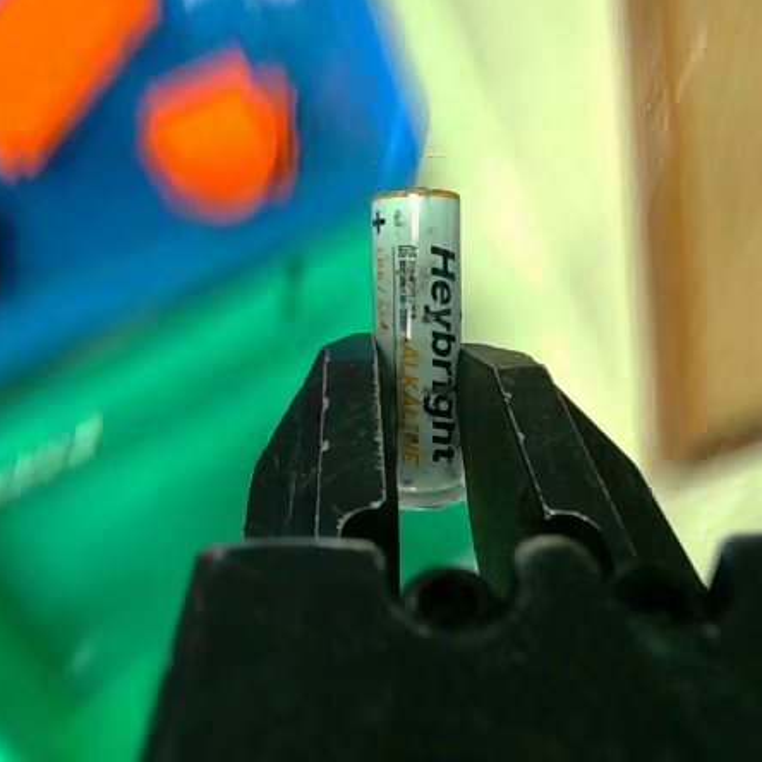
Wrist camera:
> How much does the battery measure along its longest side? Roughly is fine. Don't use digits.
two inches
> Exceeds 1 inch in width: the battery? Return a boolean.
false
